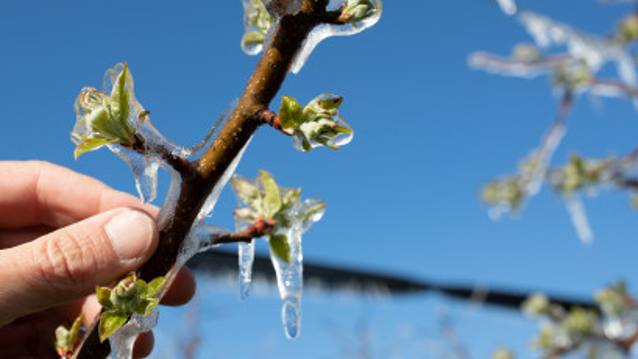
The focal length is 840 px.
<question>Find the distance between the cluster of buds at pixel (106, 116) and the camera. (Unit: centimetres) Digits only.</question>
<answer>27.3</answer>
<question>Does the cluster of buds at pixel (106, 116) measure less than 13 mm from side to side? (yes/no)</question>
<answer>no</answer>
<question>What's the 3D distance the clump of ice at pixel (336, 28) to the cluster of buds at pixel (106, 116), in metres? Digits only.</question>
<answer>0.083</answer>
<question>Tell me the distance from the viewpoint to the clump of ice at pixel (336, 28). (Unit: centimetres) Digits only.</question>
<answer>28.6</answer>
